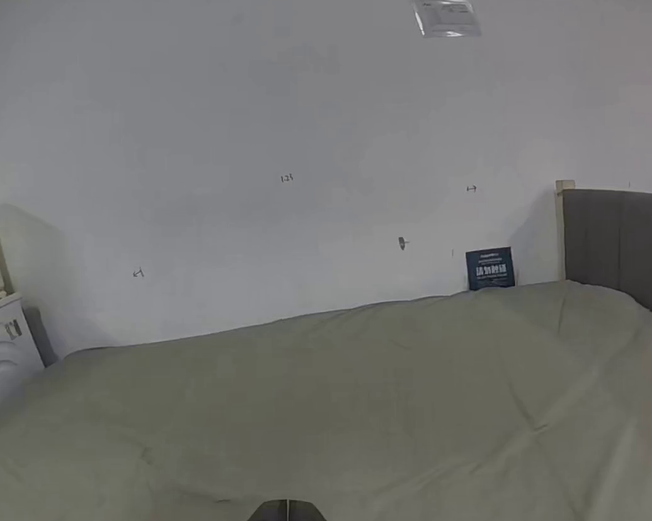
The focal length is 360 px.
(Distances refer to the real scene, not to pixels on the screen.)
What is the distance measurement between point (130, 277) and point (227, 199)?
1.640 ft

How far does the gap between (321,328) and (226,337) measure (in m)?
0.324

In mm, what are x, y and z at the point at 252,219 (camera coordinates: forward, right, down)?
(1217, -246, -144)

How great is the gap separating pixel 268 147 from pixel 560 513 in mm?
1201

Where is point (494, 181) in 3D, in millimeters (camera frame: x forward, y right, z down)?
(1166, 581, -297)

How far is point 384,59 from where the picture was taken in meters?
1.117

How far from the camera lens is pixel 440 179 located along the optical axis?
1176mm

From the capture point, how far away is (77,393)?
0.795 m

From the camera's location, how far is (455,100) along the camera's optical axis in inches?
44.44

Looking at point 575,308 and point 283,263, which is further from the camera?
point 283,263

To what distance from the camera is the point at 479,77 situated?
3.641 ft

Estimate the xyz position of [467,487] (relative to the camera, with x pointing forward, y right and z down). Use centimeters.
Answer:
(34.6, 17.8, 25.8)

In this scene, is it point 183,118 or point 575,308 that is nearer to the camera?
point 575,308

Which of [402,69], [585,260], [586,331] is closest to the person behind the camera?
[586,331]

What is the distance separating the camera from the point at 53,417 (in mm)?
658

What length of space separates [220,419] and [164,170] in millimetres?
961

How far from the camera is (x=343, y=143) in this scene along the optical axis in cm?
116.9

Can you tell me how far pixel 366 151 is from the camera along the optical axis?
46.11 inches

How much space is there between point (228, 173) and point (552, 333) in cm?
106.7

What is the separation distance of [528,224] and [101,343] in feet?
5.825

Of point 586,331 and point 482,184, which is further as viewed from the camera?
point 482,184

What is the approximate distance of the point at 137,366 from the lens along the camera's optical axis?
37.71 inches

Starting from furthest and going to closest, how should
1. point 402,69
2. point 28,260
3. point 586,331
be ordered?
point 28,260
point 402,69
point 586,331
